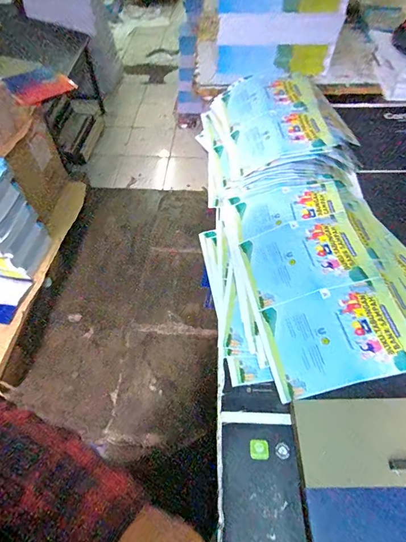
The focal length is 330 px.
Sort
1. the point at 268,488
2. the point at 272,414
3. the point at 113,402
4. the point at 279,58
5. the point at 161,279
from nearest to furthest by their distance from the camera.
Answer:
1. the point at 268,488
2. the point at 272,414
3. the point at 279,58
4. the point at 113,402
5. the point at 161,279

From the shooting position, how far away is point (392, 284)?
22.88 inches

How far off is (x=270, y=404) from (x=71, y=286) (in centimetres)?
129.7

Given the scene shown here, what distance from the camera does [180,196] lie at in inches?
78.57

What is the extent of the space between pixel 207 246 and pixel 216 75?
2.211 ft

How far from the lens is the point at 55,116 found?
213.0 cm

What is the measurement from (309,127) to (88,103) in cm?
204.7

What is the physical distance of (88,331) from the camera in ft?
4.769

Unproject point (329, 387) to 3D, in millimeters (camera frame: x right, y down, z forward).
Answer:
(183, 169, 479)

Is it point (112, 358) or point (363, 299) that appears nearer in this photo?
point (363, 299)

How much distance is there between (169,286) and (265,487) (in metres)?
1.212

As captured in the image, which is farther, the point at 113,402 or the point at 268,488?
the point at 113,402

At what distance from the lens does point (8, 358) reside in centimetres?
128.3

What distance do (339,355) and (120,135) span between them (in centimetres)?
232.3

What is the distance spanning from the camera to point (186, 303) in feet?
5.115

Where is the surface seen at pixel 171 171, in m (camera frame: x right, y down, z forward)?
(-0.213, -0.673, 2.235)

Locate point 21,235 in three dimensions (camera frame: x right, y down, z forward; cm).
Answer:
(-75.2, -14.5, 137.1)

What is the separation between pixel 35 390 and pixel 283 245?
3.905ft

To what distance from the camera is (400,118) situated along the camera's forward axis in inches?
36.59

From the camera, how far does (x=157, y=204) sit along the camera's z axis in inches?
75.96

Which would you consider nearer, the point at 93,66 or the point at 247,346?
the point at 247,346

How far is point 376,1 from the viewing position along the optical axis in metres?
1.335

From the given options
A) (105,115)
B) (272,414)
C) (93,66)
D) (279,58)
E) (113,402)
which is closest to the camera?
(272,414)
